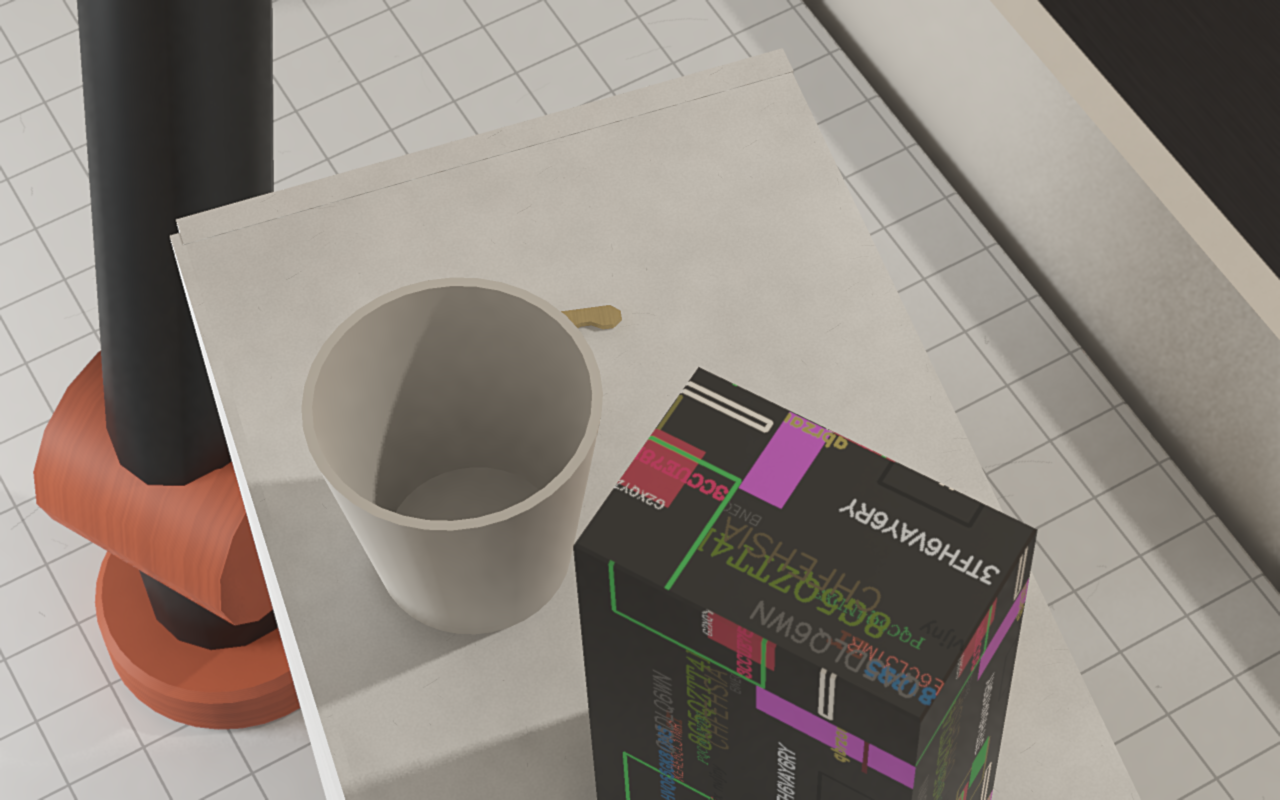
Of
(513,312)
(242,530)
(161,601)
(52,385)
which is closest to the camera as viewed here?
(513,312)

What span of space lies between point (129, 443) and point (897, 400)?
1.510ft

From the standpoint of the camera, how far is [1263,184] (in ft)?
7.840

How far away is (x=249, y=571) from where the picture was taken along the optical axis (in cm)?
127.1

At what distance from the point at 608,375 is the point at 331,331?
9.0 centimetres

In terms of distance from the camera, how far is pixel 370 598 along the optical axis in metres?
0.864

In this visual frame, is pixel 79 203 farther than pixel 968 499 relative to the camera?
Yes

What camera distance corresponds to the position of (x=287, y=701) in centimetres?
136.7

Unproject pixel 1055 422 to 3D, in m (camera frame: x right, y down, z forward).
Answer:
(0.211, 0.011, 1.460)

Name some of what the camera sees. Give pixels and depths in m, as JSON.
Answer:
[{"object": "cup", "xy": [458, 445], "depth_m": 0.875}]

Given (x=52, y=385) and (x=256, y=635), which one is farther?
(x=52, y=385)

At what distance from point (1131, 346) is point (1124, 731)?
0.208m

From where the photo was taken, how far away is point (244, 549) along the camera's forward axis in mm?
1256

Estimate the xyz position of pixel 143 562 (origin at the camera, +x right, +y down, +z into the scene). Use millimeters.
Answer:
(-220, 72, 1276)

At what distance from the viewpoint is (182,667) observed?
4.455ft

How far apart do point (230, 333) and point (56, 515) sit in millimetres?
405

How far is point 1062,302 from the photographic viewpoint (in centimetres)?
151.2

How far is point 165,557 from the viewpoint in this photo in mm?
1263
